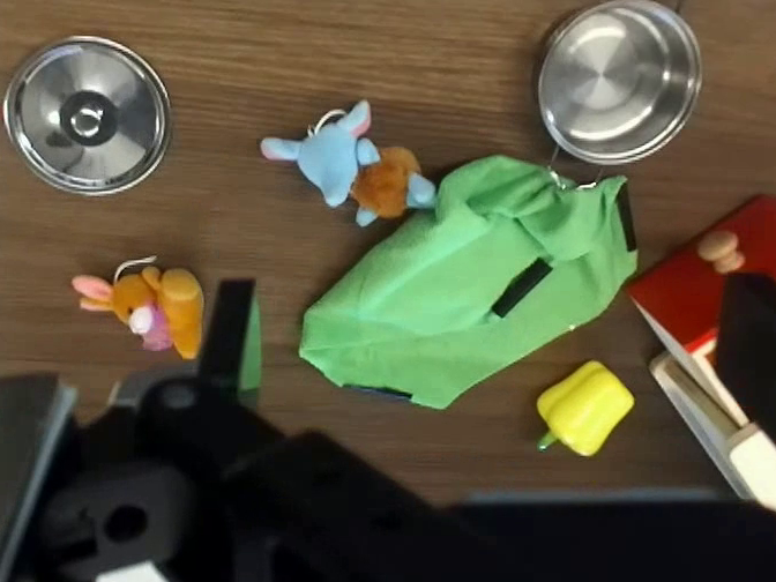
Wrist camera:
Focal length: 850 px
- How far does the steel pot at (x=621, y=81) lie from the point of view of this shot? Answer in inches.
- around 20.9 inches
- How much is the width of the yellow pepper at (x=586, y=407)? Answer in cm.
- around 7.5 centimetres
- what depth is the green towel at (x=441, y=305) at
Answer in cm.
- around 57.1 centimetres
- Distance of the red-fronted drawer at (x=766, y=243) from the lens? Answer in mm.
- around 551 millimetres
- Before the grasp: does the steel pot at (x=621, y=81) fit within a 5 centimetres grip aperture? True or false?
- false
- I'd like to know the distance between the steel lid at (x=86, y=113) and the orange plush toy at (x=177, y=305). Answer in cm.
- around 13.0 centimetres
